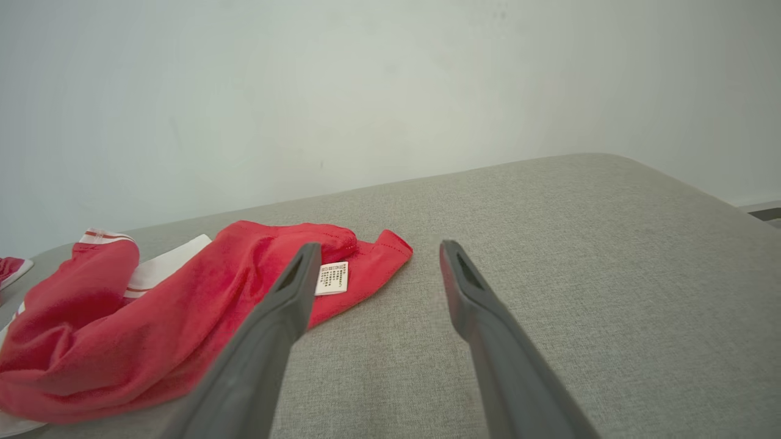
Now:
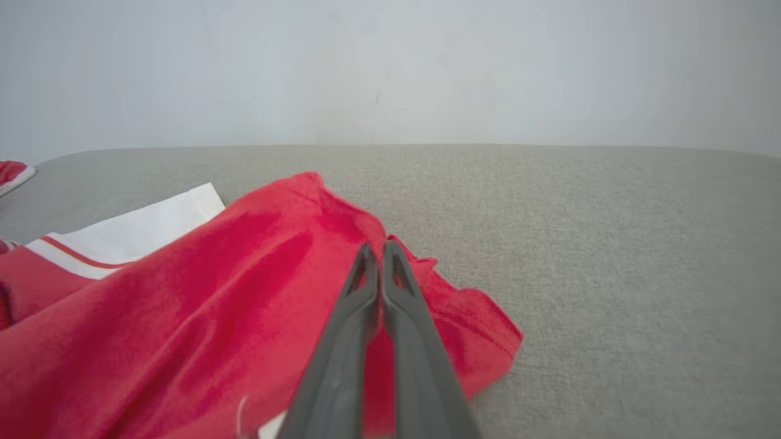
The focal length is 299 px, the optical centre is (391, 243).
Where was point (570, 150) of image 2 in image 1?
[454, 174]
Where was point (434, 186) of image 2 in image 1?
[361, 210]
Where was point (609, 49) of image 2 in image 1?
[476, 104]
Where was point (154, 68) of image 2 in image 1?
[132, 166]
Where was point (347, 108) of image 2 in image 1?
[298, 174]
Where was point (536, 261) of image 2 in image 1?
[421, 236]
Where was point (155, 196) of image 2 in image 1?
[158, 254]
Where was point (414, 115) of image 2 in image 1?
[351, 171]
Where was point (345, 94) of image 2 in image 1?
[294, 164]
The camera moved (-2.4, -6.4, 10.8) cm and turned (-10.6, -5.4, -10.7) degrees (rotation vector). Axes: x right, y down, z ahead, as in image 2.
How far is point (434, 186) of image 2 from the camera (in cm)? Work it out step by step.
In image 1: (361, 210)
Lens distortion: small
Without the rotation = (361, 210) rotated by (10.6, 5.4, 10.7) degrees = (401, 150)
Shift in y = 150 − 186 = -36 px
Pixels from centre = 150 − 243 = -93 px
Depth = (focal length × move down − pixels from centre × move ahead) ÷ shift = (299 × (-6.4) − (-93) × 10.8) ÷ (-36) = (-1913.6 − (-1004.4)) ÷ (-36) = -909.2 ÷ (-36) = 25.3 cm
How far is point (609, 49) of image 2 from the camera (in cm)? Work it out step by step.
In image 1: (476, 104)
Lens distortion: too large to triangulate
Estimated depth ≈ 39.1 cm
